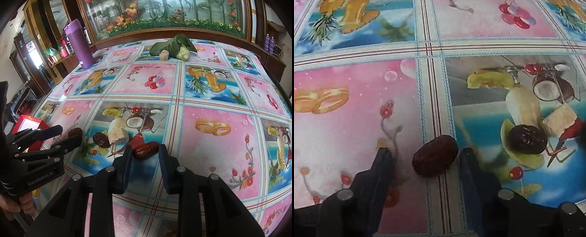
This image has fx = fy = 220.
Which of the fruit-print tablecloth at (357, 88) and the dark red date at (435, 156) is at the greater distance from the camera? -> The fruit-print tablecloth.
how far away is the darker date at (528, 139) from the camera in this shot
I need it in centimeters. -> 12.2 cm.
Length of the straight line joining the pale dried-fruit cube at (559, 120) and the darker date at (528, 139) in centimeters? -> 2.6 cm.
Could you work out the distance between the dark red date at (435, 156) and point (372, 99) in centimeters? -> 6.4 cm.
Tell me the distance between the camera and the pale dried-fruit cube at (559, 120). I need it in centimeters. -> 12.5 cm.
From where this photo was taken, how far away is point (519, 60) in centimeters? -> 17.1 cm.
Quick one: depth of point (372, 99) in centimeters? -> 14.8 cm.
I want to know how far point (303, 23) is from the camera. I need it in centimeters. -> 19.3 cm.
